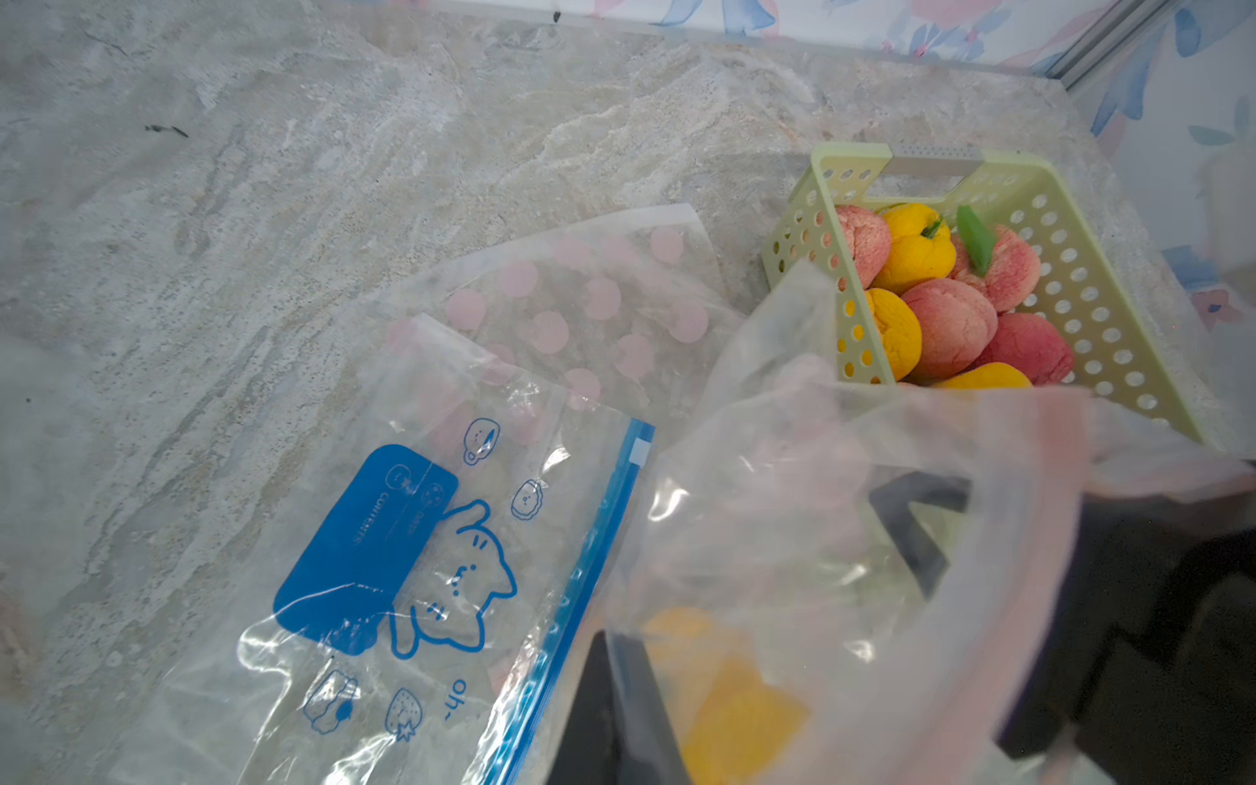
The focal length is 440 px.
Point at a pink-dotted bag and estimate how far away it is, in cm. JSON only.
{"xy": [577, 299], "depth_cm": 29.4}
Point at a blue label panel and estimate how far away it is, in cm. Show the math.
Position in the image: (367, 543)
Endpoints: (321, 524), (408, 573)
Span in the image = √((408 - 321)² + (573 - 524)²) = 100 px
Real span ≈ 4.7 cm
Depth = focal length · real span / span in the image = 440 · 4.7 / 100 = 20.7 cm
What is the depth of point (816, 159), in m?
0.28
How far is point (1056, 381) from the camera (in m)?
0.32
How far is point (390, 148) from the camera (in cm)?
30.3
